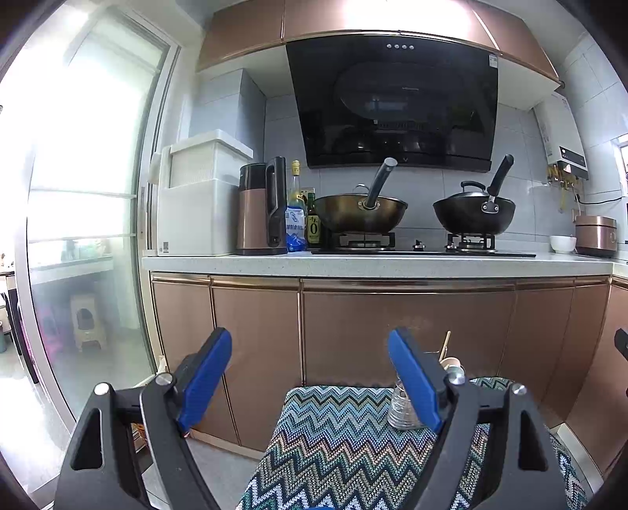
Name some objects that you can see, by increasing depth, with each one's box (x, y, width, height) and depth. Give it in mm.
- clear glass jar: [387, 379, 35, 51], 383 mm
- black wok: [433, 155, 82, 80], 584 mm
- white plastic container: [157, 130, 96, 126], 610 mm
- brown electric kettle: [236, 157, 51, 98], 625 mm
- brown wok: [314, 158, 94, 76], 684 mm
- black range hood: [287, 35, 211, 137], 698 mm
- blue plastic packet: [285, 206, 22, 46], 810 mm
- glass bottle: [288, 160, 19, 55], 880 mm
- glass bottle: [306, 192, 14, 56], 1024 mm

